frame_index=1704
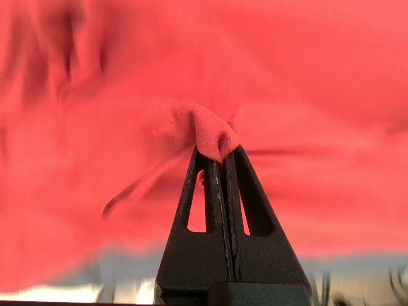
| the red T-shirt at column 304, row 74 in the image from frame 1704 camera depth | 192 mm. |
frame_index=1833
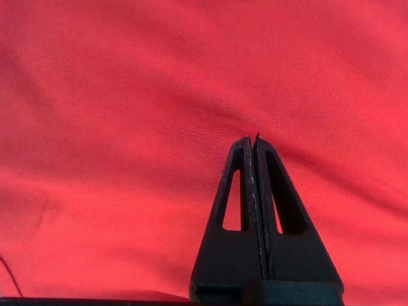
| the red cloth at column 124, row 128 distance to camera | 149 mm. |
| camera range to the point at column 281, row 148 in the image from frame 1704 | 196 mm. |
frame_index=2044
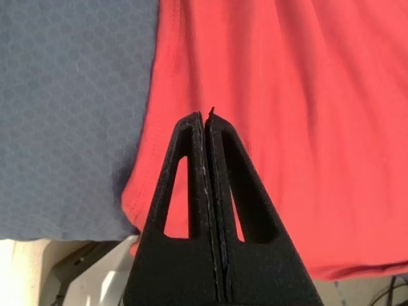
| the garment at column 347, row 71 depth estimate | 292 mm. |
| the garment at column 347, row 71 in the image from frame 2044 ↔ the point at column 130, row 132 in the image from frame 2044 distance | 176 mm. |
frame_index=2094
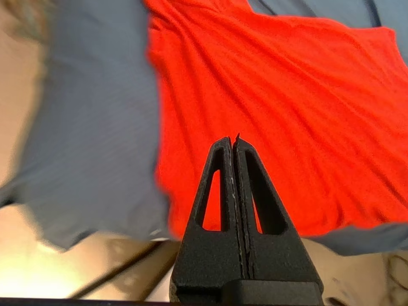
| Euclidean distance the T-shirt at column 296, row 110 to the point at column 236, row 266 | 426 mm. |
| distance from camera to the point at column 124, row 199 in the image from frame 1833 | 154 mm. |
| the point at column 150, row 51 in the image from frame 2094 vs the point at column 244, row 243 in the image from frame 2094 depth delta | 317 mm. |
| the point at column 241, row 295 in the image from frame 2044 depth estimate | 74 mm. |
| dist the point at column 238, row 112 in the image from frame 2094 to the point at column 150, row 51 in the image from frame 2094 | 154 mm. |
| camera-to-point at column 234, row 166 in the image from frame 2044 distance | 112 mm. |
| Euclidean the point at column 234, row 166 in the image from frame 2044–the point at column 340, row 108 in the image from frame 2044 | 207 mm. |
